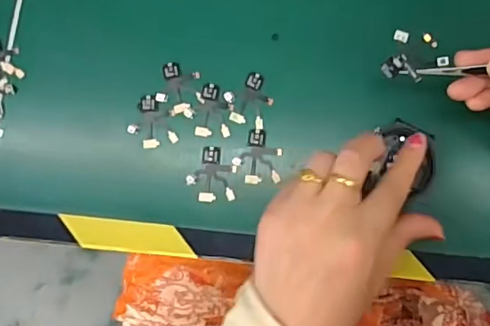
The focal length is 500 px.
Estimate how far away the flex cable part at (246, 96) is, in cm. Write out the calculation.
Opposite edges: (255, 71), (255, 128)
Real span ≈ 3.8 cm
Span in the image = 128 − 71 = 57 px
Depth = focal length × real span ÷ span in the image = 500 × 3.8 ÷ 57 = 33.3 cm
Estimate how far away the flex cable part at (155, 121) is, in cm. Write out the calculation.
Opposite edges: (141, 96), (156, 148)
Real span ≈ 3.6 cm
Span in the image = √((156 − 141)² + (148 − 96)²) = 54 px
Depth = focal length × real span ÷ span in the image = 500 × 3.6 ÷ 54 = 33.3 cm
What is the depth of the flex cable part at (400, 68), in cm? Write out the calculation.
Opposite edges: (380, 71), (421, 76)
Real span ≈ 2.4 cm
Span in the image = √((421 − 380)² + (76 − 71)²) = 41 px
Depth = focal length × real span ÷ span in the image = 500 × 2.4 ÷ 41 = 29.3 cm
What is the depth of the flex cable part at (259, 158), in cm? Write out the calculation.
Opposite edges: (256, 128), (256, 185)
Real span ≈ 3.7 cm
Span in the image = 185 − 128 = 57 px
Depth = focal length × real span ÷ span in the image = 500 × 3.7 ÷ 57 = 32.5 cm
